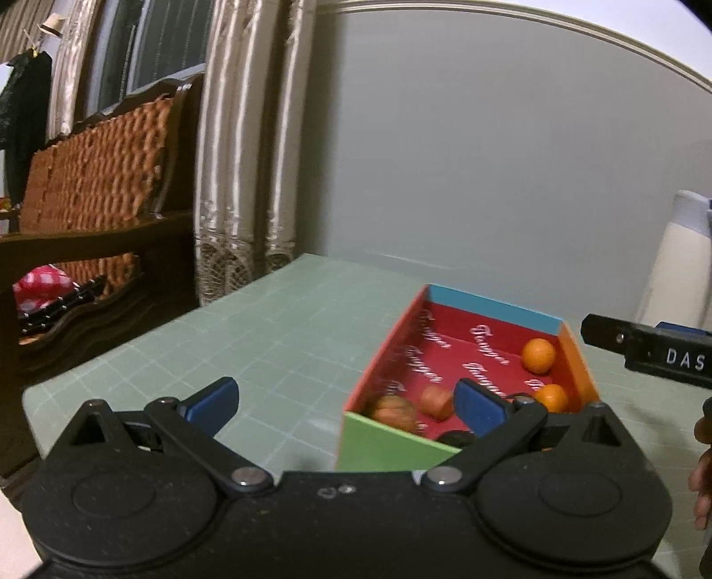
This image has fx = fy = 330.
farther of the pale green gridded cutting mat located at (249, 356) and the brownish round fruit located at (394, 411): the pale green gridded cutting mat
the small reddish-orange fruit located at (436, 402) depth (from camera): 24 centimetres
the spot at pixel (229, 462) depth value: 6 centimetres
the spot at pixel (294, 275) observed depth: 51 centimetres
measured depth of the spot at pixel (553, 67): 38 centimetres
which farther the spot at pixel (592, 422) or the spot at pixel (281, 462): the spot at pixel (281, 462)
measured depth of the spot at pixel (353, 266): 58 centimetres
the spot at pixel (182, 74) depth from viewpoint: 78 centimetres
